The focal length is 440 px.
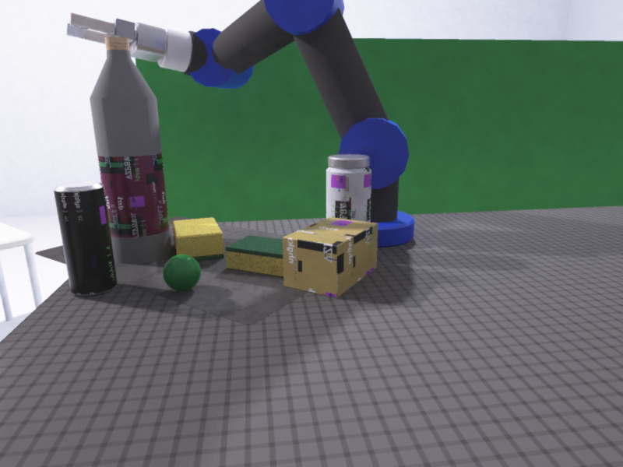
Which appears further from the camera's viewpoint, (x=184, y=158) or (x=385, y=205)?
(x=184, y=158)

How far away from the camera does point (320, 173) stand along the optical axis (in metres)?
1.188

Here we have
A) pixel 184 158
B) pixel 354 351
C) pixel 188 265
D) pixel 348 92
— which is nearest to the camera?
pixel 354 351

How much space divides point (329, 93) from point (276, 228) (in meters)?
0.271

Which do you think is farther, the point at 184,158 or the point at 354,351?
the point at 184,158

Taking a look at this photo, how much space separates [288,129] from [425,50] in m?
0.405

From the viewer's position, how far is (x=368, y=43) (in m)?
1.116

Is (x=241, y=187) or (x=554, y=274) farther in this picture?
(x=241, y=187)

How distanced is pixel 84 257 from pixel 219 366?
242mm

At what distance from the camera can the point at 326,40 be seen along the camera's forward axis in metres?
0.668

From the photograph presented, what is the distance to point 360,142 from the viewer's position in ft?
2.237

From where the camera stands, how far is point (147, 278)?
0.594m

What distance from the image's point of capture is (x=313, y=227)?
0.586 meters

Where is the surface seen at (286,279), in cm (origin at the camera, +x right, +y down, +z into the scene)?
(-3.2, 5.8, 55.8)

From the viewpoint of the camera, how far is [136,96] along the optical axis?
1.965 ft

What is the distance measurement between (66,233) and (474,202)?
1069mm

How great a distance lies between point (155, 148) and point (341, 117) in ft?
0.934

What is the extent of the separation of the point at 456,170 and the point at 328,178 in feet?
2.333

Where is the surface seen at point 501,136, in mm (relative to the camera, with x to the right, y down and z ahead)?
(524, -268, 1228)

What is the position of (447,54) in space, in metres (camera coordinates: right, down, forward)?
(0.351, -0.464, 1.149)

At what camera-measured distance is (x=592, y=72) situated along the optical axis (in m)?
1.214

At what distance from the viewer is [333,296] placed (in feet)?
1.728

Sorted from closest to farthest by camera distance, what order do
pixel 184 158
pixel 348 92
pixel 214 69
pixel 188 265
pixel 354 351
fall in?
1. pixel 354 351
2. pixel 188 265
3. pixel 348 92
4. pixel 214 69
5. pixel 184 158
